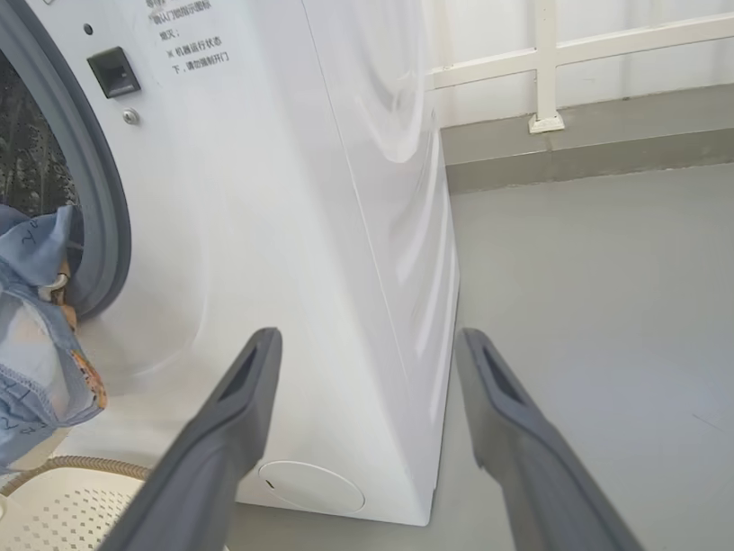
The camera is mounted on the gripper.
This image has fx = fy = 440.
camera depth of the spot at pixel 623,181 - 84.0 centimetres.
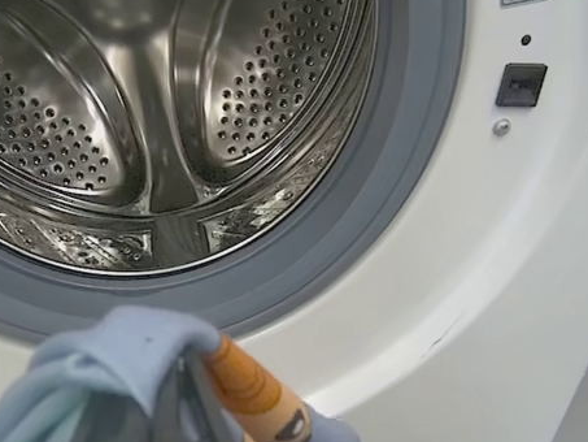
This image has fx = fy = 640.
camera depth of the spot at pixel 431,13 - 31.8 centimetres.
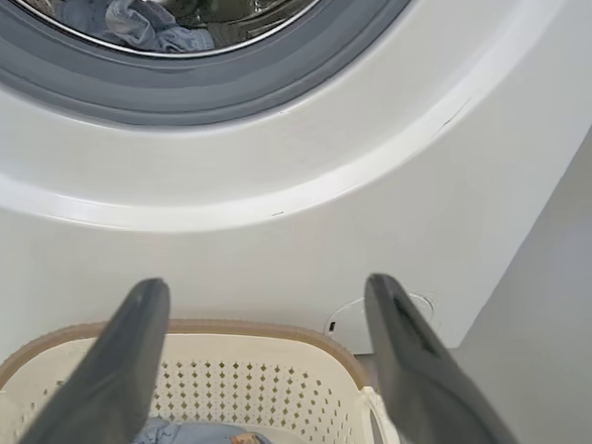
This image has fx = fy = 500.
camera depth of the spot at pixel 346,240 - 39.2 centimetres.
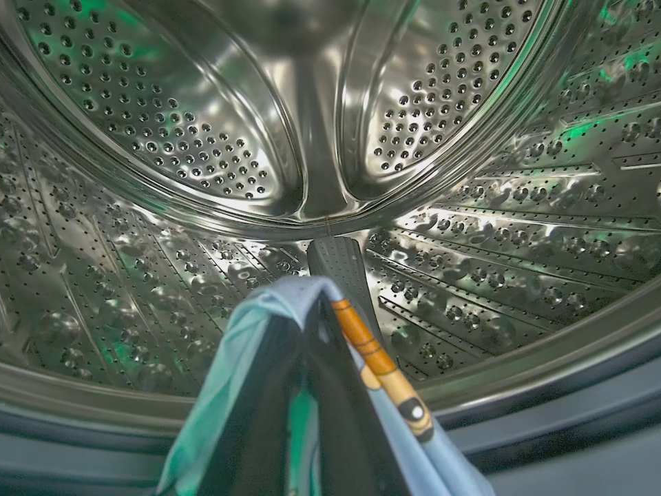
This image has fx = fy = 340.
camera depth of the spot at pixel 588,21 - 27.7 centimetres.
